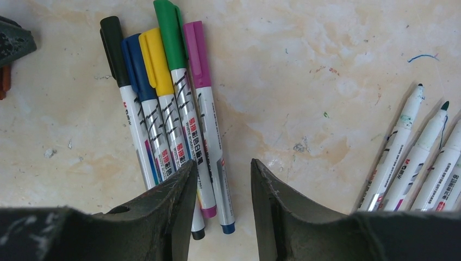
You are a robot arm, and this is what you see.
how far is the green cap @ (173, 23) in front of gripper along the direction its pointing -> 6.2 centimeters
By how much, and which way, is the yellow pen cap @ (151, 43) off to the side of the gripper? -> left by 4.4 centimeters
How much approach distance remains between the fingertips and the yellow pen cap @ (151, 43)? -> 5.2 centimeters
For alignment with the green cap @ (173, 23), what lateral step should the arm take? -> left by 3.1 centimeters
